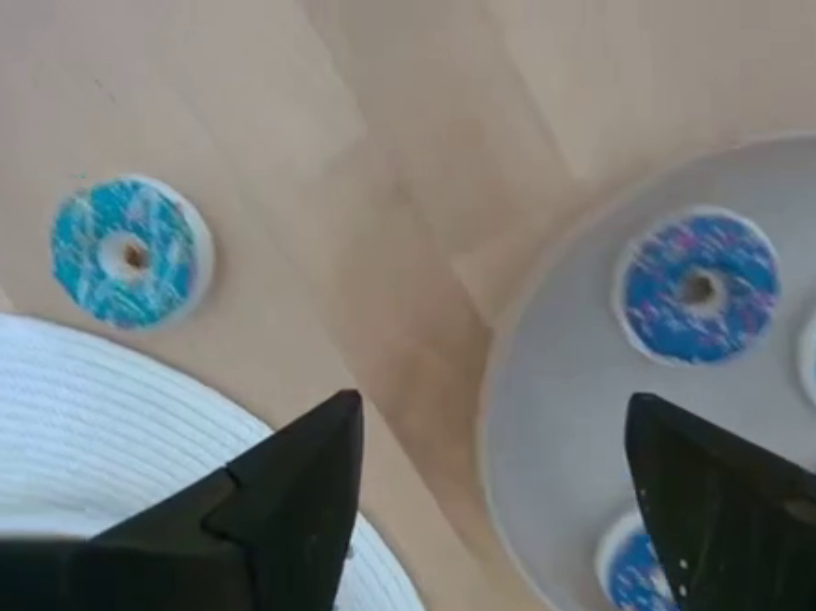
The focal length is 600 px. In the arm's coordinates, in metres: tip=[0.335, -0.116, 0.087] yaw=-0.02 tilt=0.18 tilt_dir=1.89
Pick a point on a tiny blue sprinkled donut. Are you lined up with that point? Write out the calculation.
Tiny blue sprinkled donut: at (634, 584)
Going straight down, the gripper lands at: (488, 333)
Gap right in the picture: about 0.052 m
Gap up in the picture: about -0.086 m
Picture right, in the arm's axes = (cos(yaw), sin(yaw)) = (cos(-0.02), sin(-0.02)) = (1.000, -0.020)
Picture up, in the arm's axes = (-sin(yaw), cos(yaw)) = (0.020, 1.000)
Move = gap right * picture right + gap up * picture up = 0.052 * (1.000, -0.020) + (-0.086) * (0.020, 1.000) = (0.050, -0.087) m
New position = tip + move = (0.335, -0.116) + (0.050, -0.087) = (0.385, -0.203) m
Distance to move = sqrt(0.050^2 + (-0.087)^2) = 0.100 m
Lined up (within 0.02 m)? 0.100 >= 0.02, so no
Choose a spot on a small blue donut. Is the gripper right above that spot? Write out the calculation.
Small blue donut: at (131, 240)
Going straight down, the gripper lands at: (488, 333)
Gap right in the picture: about -0.112 m
Gap up in the picture: about 0.032 m
Picture right, in the arm's axes = (cos(yaw), sin(yaw)) = (cos(-0.02), sin(-0.02)) = (1.000, -0.020)
Picture up, in the arm's axes = (-sin(yaw), cos(yaw)) = (0.020, 1.000)
Move = gap right * picture right + gap up * picture up = -0.112 * (1.000, -0.020) + 0.032 * (0.020, 1.000) = (-0.111, 0.034) m
New position = tip + move = (0.335, -0.116) + (-0.111, 0.034) = (0.224, -0.082) m
Distance to move = sqrt((-0.111)^2 + 0.034^2) = 0.116 m
Lined up (within 0.02 m)? 0.116 >= 0.02, so no
